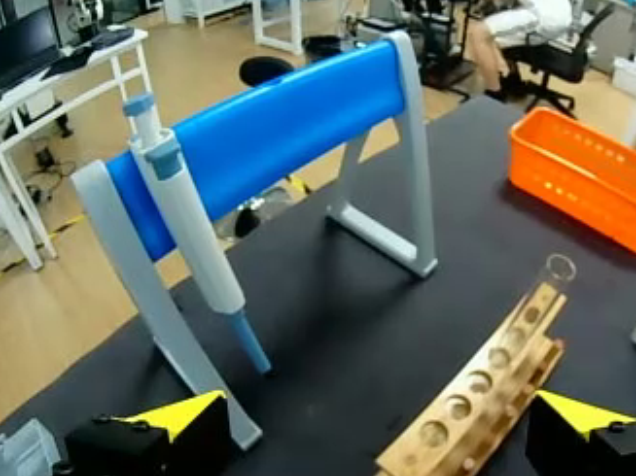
**Can you tell how far the pipette at x=195, y=234 is from the camera?
A: 0.114 m
B: 0.472 m
C: 0.232 m
D: 0.961 m**
C

**How far is point x=281, y=278 from where the picture was taken?
A: 0.904 m
B: 0.497 m**
B

**the depth at point x=444, y=82?
A: 5.155 m
B: 2.530 m**
B

**Where along the depth axis is point x=88, y=434, counting from the camera?
A: 0.033 m
B: 0.103 m
C: 0.049 m
D: 0.071 m**
D

**Point x=611, y=445 further away than point x=45, y=317?
A: No
B: Yes**
A

**Please tell me the depth of point x=242, y=148 as seen from the camera.
A: 0.270 m
B: 0.466 m
C: 0.091 m
D: 0.157 m**
A

**camera to point x=580, y=14 distance pls
A: 2.932 m
B: 5.971 m
C: 12.161 m
D: 1.439 m**
A

**Estimate the real-world distance between point x=45, y=317 and the pipette at x=195, y=234.
A: 3.326 m
B: 0.788 m
C: 1.619 m
D: 0.384 m**
C

